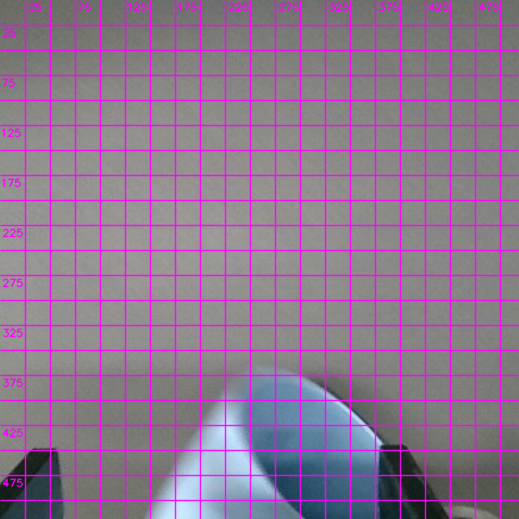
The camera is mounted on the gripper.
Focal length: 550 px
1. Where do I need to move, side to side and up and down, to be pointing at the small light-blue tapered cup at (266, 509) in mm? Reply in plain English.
Move 14 millimeters right and 14 millimeters down to align with the small light-blue tapered cup at (266, 509).
